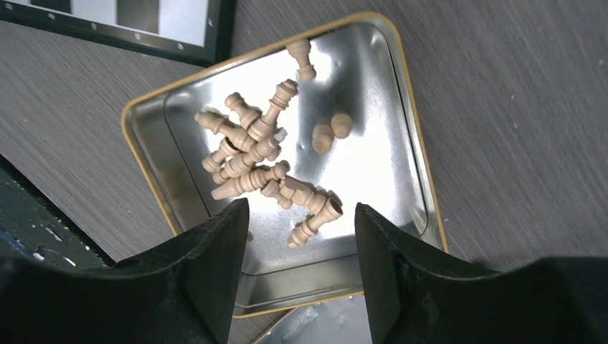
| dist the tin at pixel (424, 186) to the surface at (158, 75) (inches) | 9.1 |
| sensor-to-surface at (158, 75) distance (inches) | 9.6 |
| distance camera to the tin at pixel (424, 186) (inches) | 10.0 |
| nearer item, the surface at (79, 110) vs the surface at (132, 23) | surface at (132, 23) |
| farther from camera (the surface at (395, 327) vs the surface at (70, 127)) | surface at (70, 127) |
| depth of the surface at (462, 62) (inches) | 8.7 |
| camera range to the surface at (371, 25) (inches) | 8.4 |
